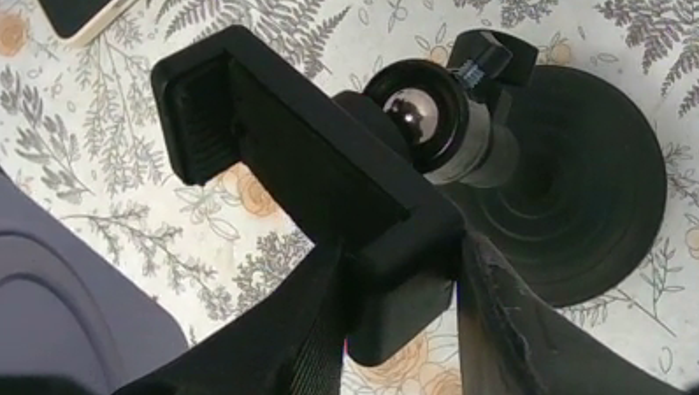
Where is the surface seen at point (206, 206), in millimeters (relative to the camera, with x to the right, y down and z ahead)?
(-78, 4, 426)

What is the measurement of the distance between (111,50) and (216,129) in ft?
1.05

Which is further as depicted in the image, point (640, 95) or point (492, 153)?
point (640, 95)

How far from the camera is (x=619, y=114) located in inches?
12.97

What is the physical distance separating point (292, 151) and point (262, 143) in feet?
0.04

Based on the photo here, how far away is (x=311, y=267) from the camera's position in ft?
0.39

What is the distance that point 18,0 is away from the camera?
49.6cm

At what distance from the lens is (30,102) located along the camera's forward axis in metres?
0.48

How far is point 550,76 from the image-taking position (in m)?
0.34

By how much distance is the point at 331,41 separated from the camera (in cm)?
40.5

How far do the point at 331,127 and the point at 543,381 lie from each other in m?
0.08

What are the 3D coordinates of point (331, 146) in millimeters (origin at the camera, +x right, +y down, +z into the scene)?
(-3, -10, 146)

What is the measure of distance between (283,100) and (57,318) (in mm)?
58

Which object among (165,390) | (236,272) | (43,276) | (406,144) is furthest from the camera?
(236,272)

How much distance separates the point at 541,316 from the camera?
0.322ft

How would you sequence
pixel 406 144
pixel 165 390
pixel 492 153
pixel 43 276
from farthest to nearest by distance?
pixel 492 153 → pixel 406 144 → pixel 43 276 → pixel 165 390

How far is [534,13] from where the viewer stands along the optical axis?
0.36m

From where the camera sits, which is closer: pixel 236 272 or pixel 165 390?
pixel 165 390

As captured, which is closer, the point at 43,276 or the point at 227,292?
the point at 43,276

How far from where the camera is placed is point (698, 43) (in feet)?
1.08

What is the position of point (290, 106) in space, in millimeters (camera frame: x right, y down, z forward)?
(-11, -18, 151)

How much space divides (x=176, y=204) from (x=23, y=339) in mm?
325

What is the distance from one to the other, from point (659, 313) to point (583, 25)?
137 mm
